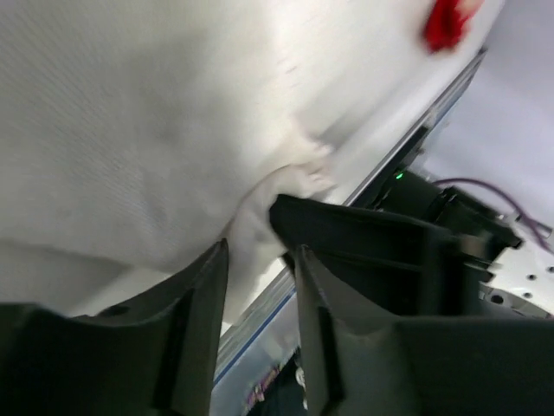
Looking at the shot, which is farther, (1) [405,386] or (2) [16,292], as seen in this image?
(2) [16,292]

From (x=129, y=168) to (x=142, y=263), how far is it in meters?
0.048

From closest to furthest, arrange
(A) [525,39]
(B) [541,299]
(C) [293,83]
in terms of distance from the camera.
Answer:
(C) [293,83], (B) [541,299], (A) [525,39]

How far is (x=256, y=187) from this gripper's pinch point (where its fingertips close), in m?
0.038

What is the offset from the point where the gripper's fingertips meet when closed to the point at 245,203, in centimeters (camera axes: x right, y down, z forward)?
(-0.9, -2.1, 2.2)

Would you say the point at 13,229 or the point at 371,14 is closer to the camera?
the point at 13,229

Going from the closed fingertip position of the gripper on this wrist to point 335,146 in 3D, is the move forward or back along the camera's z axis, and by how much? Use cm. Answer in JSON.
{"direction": "forward", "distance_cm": 8.7}

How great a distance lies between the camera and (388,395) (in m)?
0.039

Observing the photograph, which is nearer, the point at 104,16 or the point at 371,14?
the point at 104,16

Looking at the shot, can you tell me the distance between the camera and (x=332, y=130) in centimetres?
21.5

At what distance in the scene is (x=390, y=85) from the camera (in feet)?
0.847

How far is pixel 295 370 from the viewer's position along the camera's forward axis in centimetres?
108.8

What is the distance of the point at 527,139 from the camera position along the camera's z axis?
564 mm

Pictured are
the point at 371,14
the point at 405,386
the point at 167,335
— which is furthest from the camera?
the point at 371,14

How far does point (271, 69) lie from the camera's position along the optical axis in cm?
13.0

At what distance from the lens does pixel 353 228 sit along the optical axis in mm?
166

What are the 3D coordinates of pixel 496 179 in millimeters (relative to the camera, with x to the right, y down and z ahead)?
(428, -59, 651)

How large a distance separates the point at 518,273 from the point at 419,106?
205 mm

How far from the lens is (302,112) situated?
0.558 ft

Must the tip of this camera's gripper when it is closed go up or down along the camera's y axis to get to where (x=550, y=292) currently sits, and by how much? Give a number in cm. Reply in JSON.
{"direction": "down", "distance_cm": 6.5}

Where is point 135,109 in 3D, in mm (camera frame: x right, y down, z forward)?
(-39, -28, 93)

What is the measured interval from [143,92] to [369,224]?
0.389 feet

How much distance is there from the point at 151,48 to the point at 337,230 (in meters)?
0.113

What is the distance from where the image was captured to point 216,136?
12.8 centimetres

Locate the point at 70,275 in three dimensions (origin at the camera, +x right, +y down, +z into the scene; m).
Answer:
(-0.066, 0.021, 0.108)

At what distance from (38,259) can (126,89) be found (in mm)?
54

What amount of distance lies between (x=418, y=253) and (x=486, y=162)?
1.979ft
